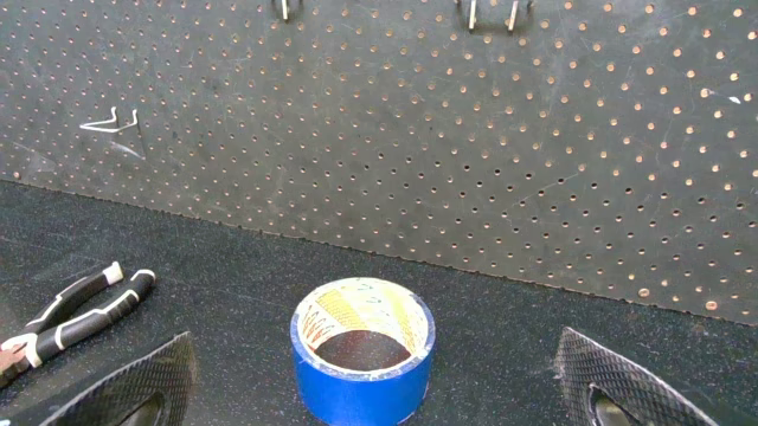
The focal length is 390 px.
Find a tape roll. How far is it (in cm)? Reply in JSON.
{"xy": [353, 395], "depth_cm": 22.3}
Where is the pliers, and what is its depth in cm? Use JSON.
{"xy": [49, 335], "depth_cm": 27.9}
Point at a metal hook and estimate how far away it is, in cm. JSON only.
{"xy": [88, 126], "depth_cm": 43.3}
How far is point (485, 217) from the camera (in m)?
0.35
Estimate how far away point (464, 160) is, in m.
0.33
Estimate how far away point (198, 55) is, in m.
0.36
